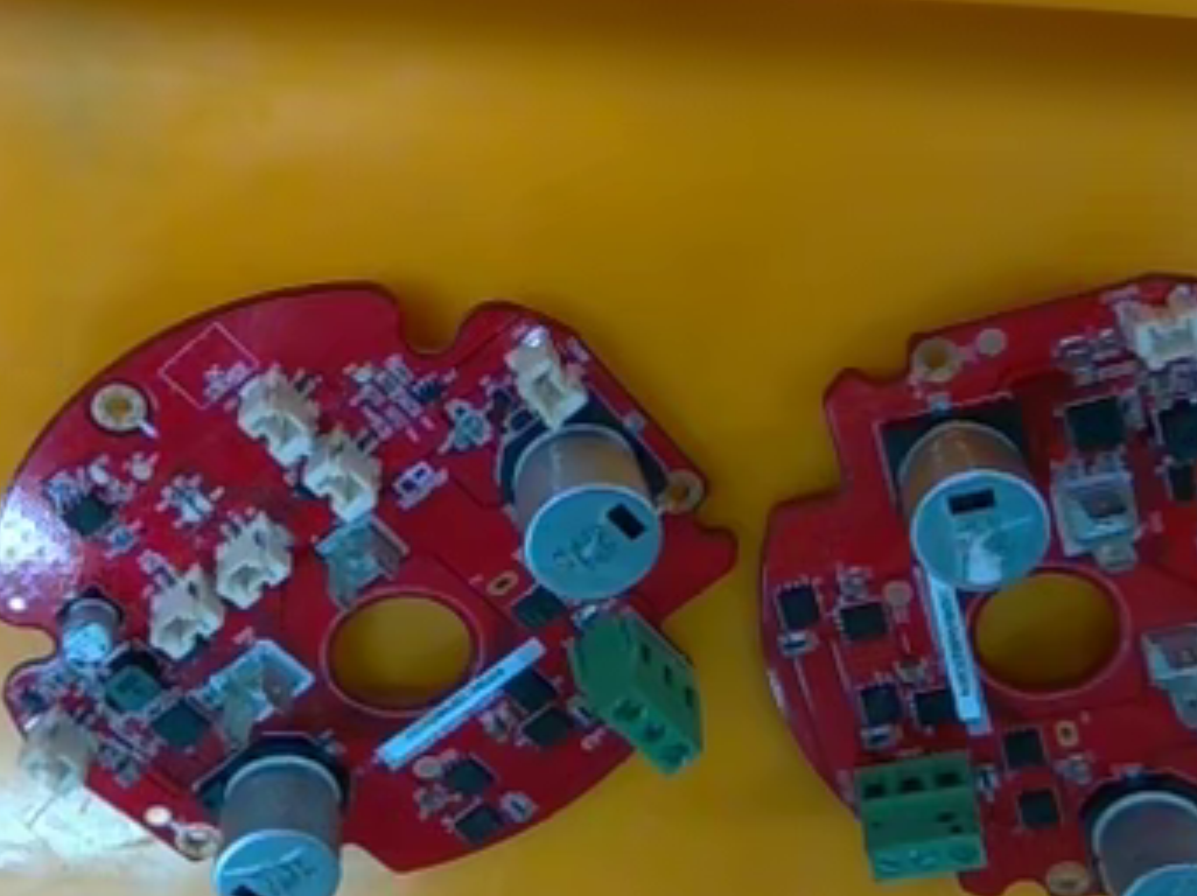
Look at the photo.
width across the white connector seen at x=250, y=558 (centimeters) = 1.1
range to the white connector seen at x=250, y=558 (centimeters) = 16.9
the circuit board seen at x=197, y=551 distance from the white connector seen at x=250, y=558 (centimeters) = 1.0
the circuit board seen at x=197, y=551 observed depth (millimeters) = 176
